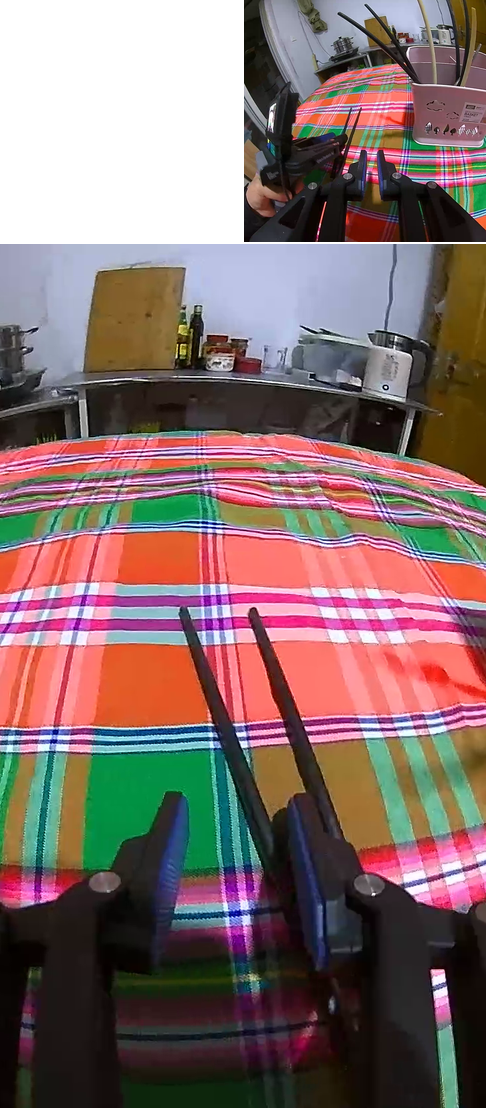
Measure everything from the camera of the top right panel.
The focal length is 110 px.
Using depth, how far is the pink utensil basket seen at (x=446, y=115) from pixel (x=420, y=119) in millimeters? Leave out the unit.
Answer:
38
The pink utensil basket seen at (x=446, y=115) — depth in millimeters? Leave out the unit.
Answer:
122
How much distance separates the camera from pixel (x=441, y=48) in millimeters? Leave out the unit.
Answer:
130
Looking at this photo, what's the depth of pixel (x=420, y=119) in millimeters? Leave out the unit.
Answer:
148
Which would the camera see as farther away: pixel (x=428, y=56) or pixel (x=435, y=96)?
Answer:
pixel (x=428, y=56)
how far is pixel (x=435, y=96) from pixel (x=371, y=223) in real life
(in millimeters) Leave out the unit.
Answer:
178
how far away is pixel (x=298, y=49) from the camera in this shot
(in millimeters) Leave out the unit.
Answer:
1012
